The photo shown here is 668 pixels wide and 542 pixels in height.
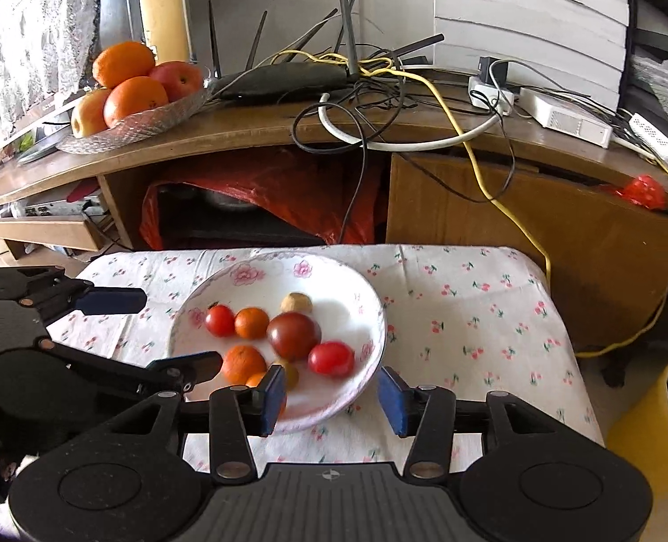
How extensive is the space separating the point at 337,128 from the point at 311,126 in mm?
25

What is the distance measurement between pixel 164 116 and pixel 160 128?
0.025 metres

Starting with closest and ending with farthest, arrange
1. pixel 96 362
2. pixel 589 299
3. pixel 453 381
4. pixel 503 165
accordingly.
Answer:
pixel 96 362 < pixel 453 381 < pixel 503 165 < pixel 589 299

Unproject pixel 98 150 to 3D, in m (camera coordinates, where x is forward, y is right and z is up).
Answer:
(0.310, -0.288, 0.156)

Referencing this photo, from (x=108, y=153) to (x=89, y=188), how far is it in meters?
0.143

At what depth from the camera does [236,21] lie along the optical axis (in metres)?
0.507

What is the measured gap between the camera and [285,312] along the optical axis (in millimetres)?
248

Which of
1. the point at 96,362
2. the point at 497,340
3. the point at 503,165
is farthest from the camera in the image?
the point at 503,165

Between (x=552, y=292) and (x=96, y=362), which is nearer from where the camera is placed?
(x=96, y=362)

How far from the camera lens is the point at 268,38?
0.523 m

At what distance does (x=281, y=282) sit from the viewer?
0.311m

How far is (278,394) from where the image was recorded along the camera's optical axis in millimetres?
105

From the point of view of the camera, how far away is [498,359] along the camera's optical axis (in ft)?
0.795

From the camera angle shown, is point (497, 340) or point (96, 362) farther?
point (497, 340)

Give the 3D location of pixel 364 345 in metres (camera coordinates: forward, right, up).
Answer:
(0.246, 0.023, -0.057)

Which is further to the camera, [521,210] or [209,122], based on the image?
[209,122]

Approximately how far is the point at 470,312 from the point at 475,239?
9.7 centimetres

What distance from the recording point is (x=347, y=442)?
20.8 cm

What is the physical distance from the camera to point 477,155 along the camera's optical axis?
285 millimetres

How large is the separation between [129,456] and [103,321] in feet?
1.067

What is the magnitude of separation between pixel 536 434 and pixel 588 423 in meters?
0.214

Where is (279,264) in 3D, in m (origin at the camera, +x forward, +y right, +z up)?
(0.312, -0.052, 0.006)

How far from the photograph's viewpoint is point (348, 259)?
1.079 ft
